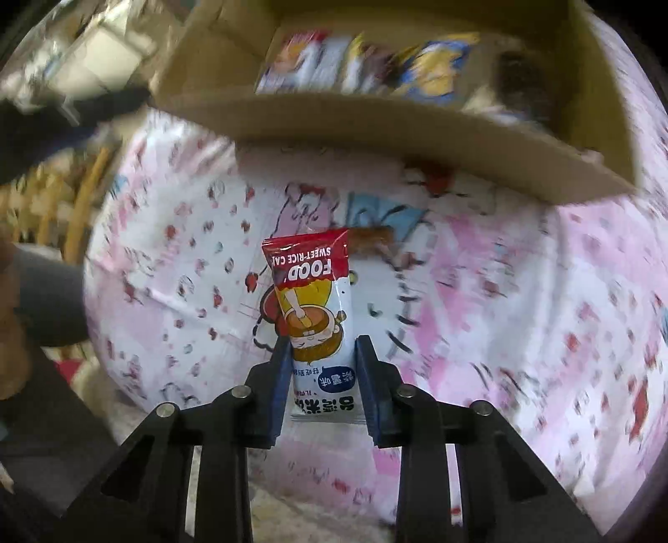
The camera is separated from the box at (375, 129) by 12.0 centimetres.
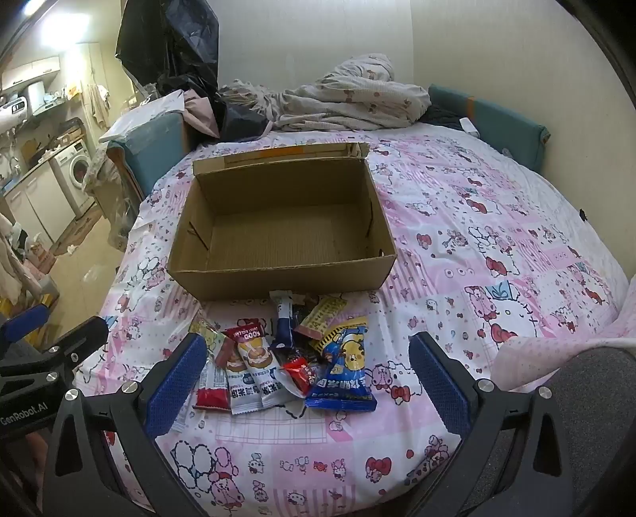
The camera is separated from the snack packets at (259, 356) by 25.2 centimetres.
